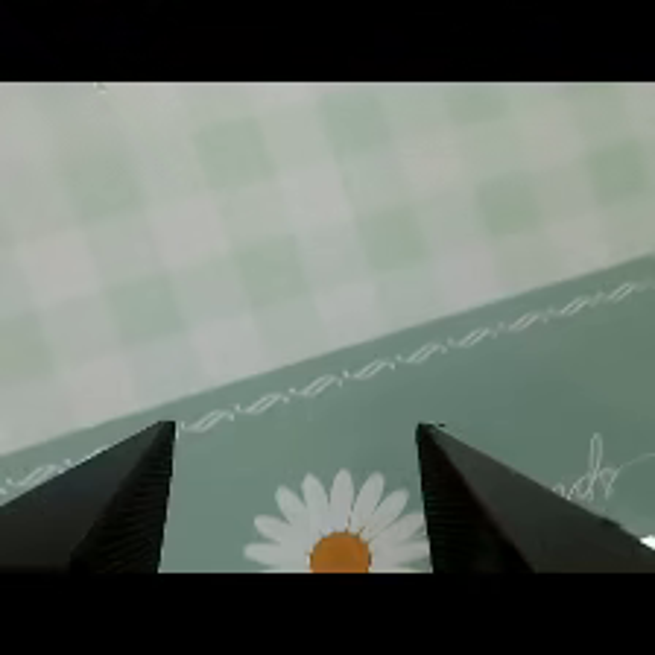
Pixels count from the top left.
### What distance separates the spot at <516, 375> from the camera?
About 449 mm

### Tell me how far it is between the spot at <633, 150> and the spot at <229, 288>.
About 281 mm

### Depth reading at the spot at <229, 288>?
About 422 mm

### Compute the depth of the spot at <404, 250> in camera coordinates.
About 438 mm

